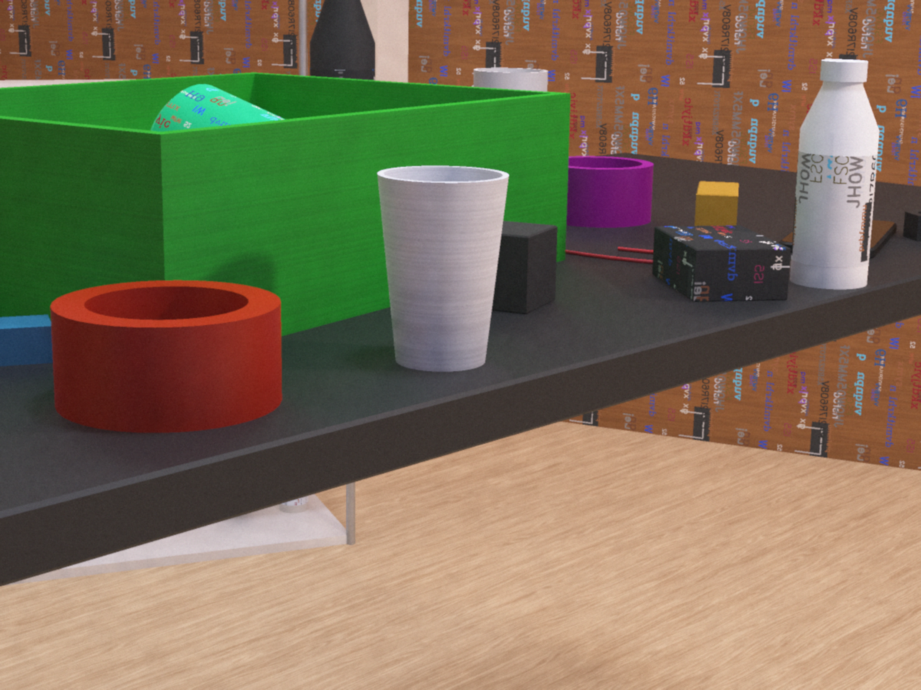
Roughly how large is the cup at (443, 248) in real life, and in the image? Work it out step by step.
True span ~ 11.4 cm
Endpoints: (443, 166), (443, 371)
Apparent span = 371 - 166 = 205 px
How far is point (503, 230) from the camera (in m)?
0.937
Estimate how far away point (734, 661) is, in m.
2.330
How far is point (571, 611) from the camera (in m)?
2.502
